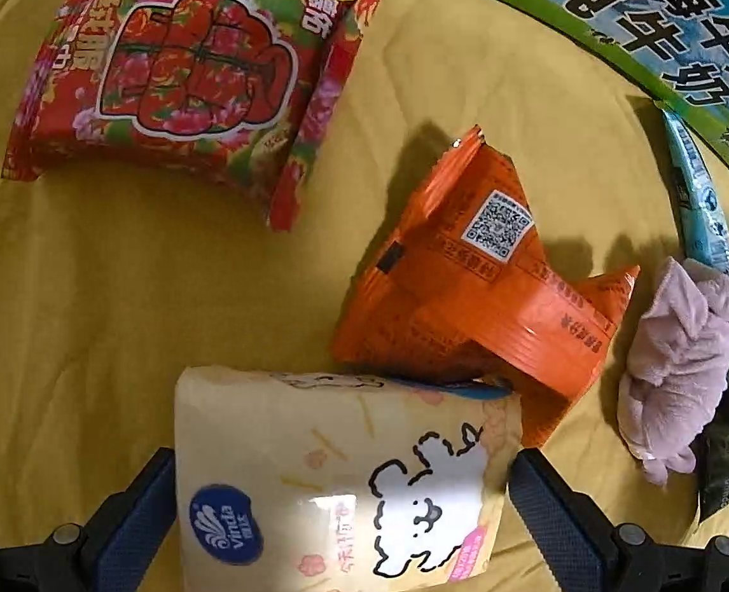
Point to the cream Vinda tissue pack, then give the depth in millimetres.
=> (338, 477), 82 millimetres
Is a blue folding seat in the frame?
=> No
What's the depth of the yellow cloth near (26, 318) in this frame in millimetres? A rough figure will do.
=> Its depth is about 106 millimetres.
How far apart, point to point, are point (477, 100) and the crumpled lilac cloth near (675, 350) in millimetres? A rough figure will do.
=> They're about 135 millimetres apart.
